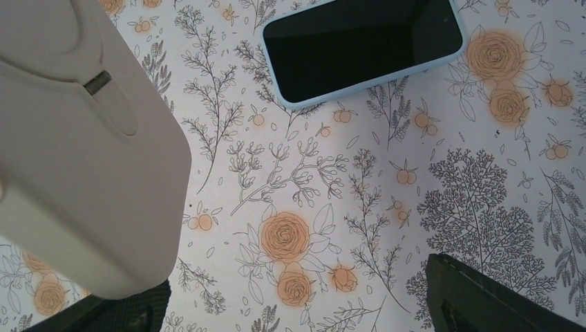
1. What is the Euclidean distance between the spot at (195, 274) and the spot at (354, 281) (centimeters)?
13
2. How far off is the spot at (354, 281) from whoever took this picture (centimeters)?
23
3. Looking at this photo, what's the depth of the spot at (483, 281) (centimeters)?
7
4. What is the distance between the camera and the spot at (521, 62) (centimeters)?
23
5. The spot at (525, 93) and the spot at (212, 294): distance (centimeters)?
29
